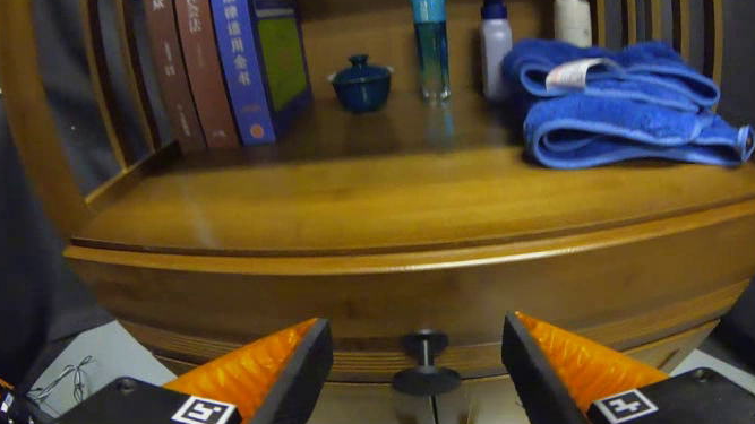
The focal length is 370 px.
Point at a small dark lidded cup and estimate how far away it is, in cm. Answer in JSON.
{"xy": [360, 84], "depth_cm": 36.7}
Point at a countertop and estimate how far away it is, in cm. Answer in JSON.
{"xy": [405, 196], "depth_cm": 21.7}
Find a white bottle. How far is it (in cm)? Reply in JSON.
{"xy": [495, 45], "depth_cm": 35.7}
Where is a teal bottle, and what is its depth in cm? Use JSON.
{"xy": [428, 48], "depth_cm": 37.3}
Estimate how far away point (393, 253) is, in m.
0.172
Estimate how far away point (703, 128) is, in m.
0.203
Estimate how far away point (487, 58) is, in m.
0.371
